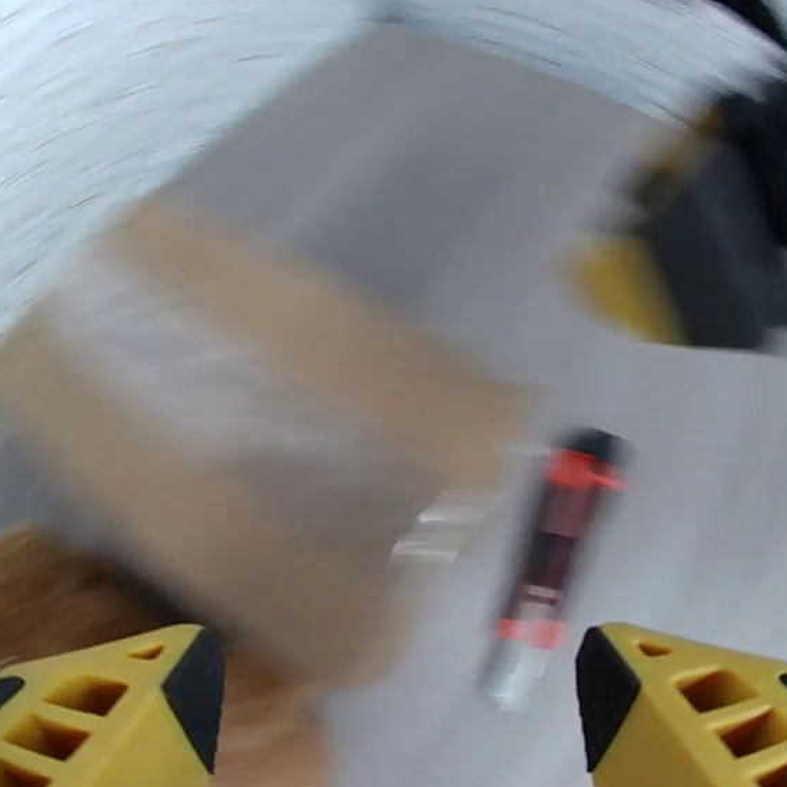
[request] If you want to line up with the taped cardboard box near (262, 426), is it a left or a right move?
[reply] I'm going with left.
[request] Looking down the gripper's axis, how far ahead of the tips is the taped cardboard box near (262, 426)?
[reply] Estimated 12.6 cm.
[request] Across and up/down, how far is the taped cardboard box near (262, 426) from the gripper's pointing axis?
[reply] Move 5.1 cm left and 3.1 cm down.
